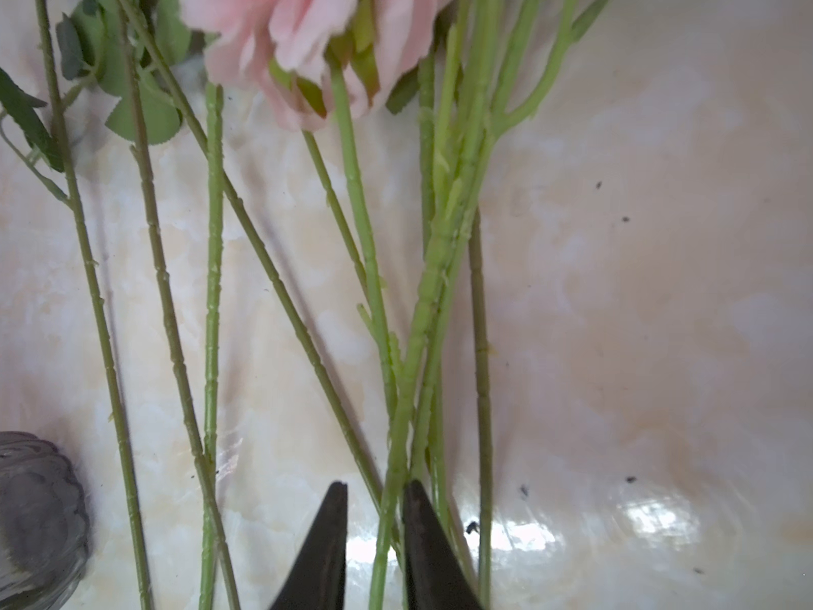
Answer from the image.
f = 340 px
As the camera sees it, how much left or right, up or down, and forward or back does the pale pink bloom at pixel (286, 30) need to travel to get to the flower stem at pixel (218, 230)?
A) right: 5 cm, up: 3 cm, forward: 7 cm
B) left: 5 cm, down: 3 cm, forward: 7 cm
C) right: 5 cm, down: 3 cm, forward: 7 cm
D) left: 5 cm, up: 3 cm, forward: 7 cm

B) left: 5 cm, down: 3 cm, forward: 7 cm

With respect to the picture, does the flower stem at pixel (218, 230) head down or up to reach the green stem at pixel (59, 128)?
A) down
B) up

B) up

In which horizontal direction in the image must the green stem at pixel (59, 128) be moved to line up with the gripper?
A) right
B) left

A) right

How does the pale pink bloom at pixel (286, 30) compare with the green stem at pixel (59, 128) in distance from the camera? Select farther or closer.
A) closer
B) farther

A) closer

